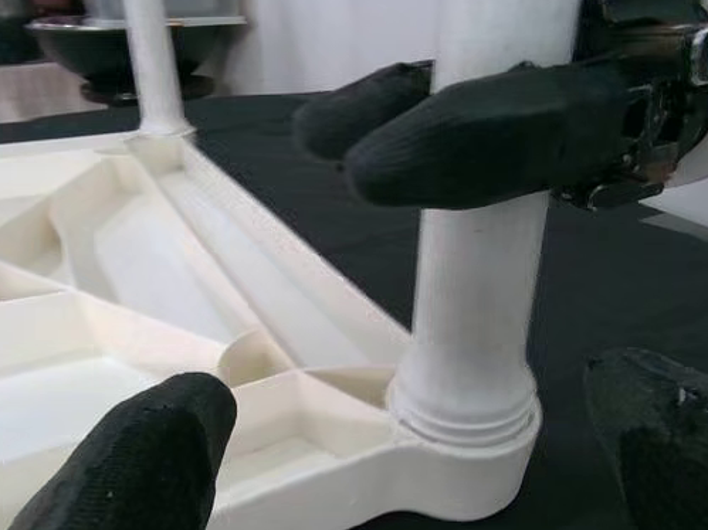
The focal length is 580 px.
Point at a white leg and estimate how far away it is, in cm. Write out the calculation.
Position in the image: (144, 2)
Edge pixels: (132, 60), (171, 55)
Apparent span = √((171 - 132)² + (60 - 55)²) = 39 px
True span ≈ 3.2 cm
Depth = focal length × true span / apparent span = 580 × 3.2 / 39 = 47.6 cm
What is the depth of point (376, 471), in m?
0.185
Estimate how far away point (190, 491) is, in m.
0.080
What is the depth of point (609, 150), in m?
0.122
